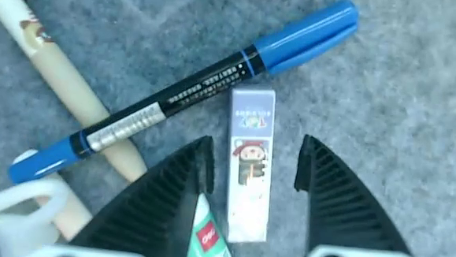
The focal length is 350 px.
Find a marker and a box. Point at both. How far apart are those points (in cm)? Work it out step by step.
Marker: pixel (208, 87), depth ≈ 13.3 cm
Box: pixel (250, 185), depth ≈ 13.7 cm
Difference in the image plane ≈ 4.1 cm
Depth difference = 13.7 - 13.3 = 0.4 cm
Straight-line distance = sqrt(difference in the image plane^2 + depth difference^2) = sqrt(4.1^2 + 0.4^2) = 4.1 cm
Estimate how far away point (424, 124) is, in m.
0.150
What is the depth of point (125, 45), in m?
0.144
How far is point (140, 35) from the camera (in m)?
0.144
